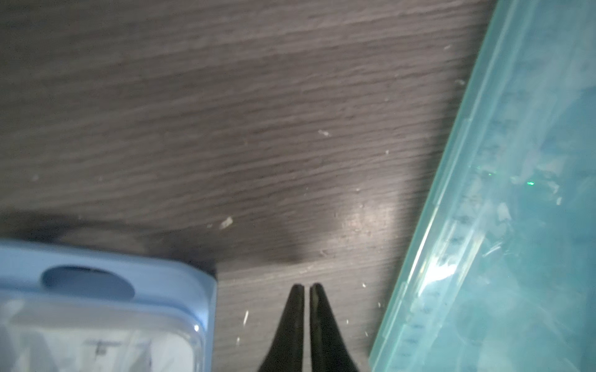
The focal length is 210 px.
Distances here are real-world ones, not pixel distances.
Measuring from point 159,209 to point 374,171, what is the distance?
0.314 feet

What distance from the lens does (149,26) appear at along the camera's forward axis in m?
0.072

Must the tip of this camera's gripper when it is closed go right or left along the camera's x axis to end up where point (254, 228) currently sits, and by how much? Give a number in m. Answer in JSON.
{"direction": "left", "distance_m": 0.022}

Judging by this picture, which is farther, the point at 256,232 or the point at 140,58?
the point at 256,232

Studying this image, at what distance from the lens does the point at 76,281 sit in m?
0.092

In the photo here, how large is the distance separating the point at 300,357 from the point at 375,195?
66mm

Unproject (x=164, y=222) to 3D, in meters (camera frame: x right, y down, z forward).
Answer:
(-0.061, 0.018, 0.093)

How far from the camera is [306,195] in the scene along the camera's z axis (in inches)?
3.72

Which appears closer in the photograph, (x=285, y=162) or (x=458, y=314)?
(x=285, y=162)

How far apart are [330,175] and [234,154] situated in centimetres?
4.2

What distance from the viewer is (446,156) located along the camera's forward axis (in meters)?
0.093

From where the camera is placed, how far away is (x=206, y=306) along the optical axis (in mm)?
99

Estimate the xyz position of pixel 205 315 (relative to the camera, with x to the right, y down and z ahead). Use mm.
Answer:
(-45, 60, 99)

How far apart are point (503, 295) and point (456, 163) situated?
84mm

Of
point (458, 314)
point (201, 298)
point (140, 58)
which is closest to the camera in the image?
point (140, 58)

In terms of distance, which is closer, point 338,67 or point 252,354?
point 338,67

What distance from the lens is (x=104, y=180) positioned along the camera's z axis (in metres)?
0.084

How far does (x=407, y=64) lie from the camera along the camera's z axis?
8.1 centimetres

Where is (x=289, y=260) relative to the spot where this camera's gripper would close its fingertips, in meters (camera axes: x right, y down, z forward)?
(-0.006, -0.013, 0.009)

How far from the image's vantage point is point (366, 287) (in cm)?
11.3

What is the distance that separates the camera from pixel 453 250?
0.107 meters

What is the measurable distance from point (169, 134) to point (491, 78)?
0.428ft

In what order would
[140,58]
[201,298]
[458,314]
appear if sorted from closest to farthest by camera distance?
[140,58] → [201,298] → [458,314]

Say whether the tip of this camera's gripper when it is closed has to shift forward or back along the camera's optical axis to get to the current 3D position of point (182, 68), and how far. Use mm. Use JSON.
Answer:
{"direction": "back", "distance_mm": 19}

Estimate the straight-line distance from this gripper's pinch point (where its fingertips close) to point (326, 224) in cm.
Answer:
3.4

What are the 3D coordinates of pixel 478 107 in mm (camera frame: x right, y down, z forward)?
(74, -29, 87)

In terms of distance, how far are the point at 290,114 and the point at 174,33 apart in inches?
1.88
